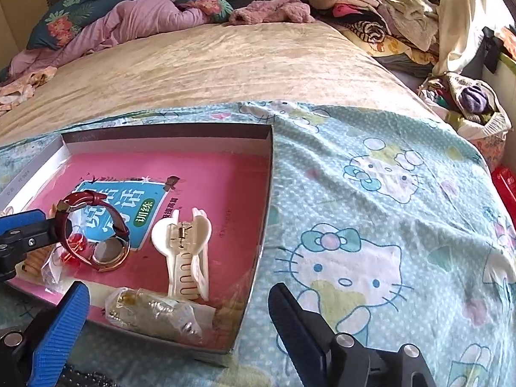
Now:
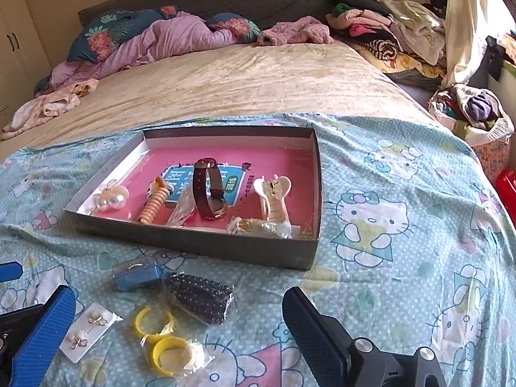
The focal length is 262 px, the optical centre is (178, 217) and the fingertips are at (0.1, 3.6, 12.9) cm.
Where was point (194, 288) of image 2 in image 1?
[63, 380]
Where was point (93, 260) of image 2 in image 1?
out of view
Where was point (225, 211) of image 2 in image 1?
[125, 257]
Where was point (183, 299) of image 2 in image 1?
out of view
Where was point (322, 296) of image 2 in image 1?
out of view
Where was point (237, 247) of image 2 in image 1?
[120, 331]
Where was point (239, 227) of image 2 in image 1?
[120, 304]
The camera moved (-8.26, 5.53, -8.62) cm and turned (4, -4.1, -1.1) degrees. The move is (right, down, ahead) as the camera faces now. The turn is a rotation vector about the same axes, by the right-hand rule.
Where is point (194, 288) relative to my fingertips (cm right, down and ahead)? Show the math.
Match in image 1: (63, 380)
Lens distortion: too large to triangulate
Estimated depth ≈ 22.1 cm
Right of the camera = (x − centre x) × depth ÷ focal length = (194 − 178) × 22.1 ÷ 262 = 1.3 cm
Down from the camera = (y − centre y) × depth ÷ focal length = (288 − 217) × 22.1 ÷ 262 = 6.0 cm
From the fingertips = (right, down, depth) − fingertips = (1.3, 6.0, 22.1) − (0.1, 3.6, 12.9) = (1.2, 2.4, 9.2) cm
Between the fingers? no
